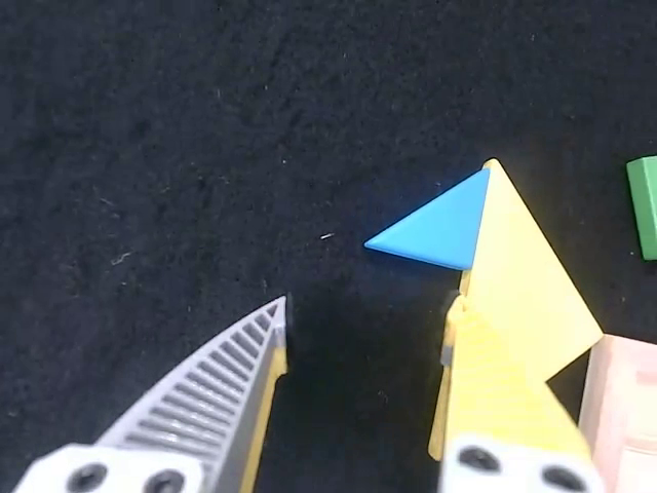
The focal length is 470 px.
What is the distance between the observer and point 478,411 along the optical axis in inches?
3.45

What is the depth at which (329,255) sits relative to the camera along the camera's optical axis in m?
0.148

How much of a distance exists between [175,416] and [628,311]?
151mm

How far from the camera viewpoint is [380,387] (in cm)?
14.6

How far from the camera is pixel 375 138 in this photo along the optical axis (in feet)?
0.501

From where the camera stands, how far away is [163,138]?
0.473 feet

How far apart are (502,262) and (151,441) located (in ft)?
0.386

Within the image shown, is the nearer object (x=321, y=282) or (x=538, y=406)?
(x=538, y=406)

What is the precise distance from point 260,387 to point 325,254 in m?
0.056

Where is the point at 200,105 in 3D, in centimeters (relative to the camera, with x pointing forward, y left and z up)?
(14.7, 3.7, 4.2)

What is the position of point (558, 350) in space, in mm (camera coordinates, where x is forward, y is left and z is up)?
(153, -79, -36)

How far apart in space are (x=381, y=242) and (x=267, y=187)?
0.131 feet

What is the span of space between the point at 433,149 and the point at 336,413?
0.090 m

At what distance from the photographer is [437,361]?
0.149 m

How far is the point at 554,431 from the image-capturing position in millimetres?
82

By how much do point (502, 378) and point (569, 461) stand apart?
0.078ft

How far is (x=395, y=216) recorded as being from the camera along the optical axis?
0.151 meters

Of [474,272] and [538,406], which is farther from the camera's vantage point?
[474,272]

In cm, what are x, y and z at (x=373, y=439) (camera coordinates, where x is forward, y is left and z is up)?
(14.5, -1.7, -6.1)

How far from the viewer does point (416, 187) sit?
0.503ft
